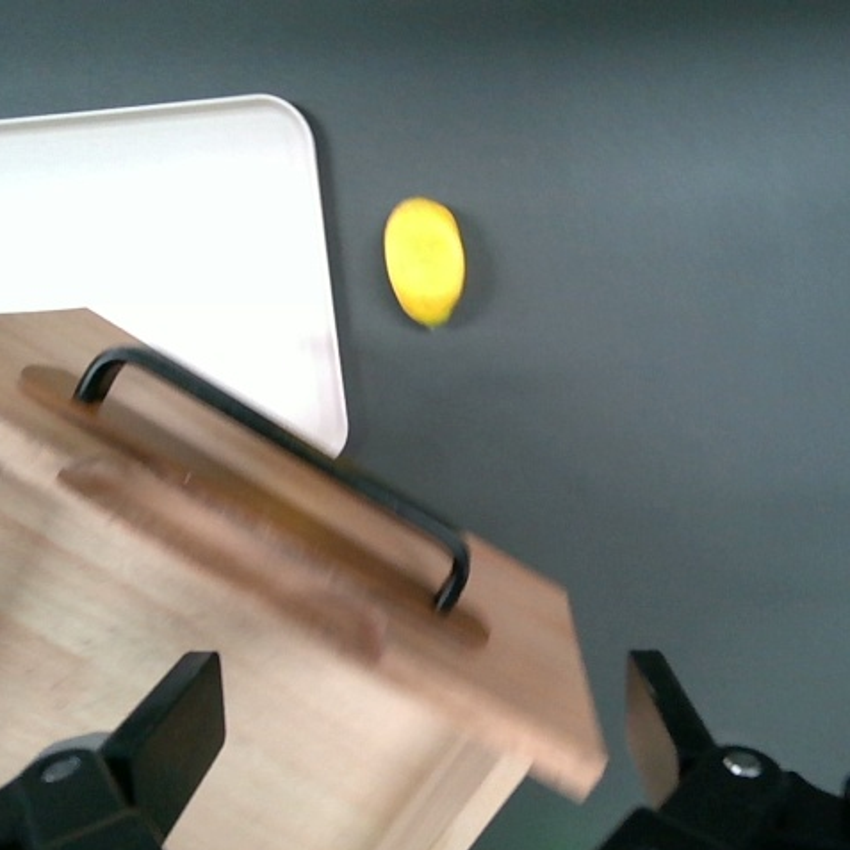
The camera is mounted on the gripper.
After a 90 cm push forward along its pointing axis, is the end effector still shy of the tray at (170, 218)? Answer yes or no.
Answer:
No.
Euclidean distance, fingertips → the lemon? Answer in a sentence.
Answer:
The distance from the fingertips to the lemon is 35.6 cm.
At what distance from the camera does the handle at (98, 378) appear? Answer in a sentence.
Answer:
From where the picture was taken, the handle at (98, 378) is about 20.0 cm away.
In which direction and by how much should the end effector translate sideways to align with the tray at (170, 218)? Answer in a sentence.
Answer:
The lateral shift required before the jaws line up with the tray at (170, 218) is 20.4 cm left.
